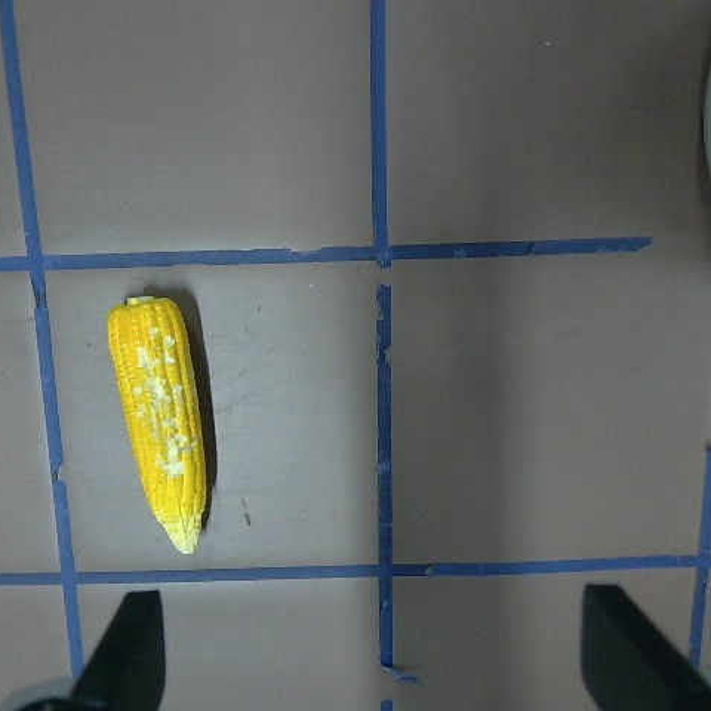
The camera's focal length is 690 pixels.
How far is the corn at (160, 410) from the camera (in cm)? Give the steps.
Physical size ≈ 18.7 cm
Opposite edges: (140, 297), (187, 553)
Size in the image = sqrt((187 - 140)^2 + (553 - 297)^2) = 260 px
Depth = focal length * physical size / size in the image = 690 * 18.7 / 260 = 49.6 cm
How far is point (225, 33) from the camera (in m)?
0.442
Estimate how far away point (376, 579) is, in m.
0.523
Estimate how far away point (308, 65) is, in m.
0.446
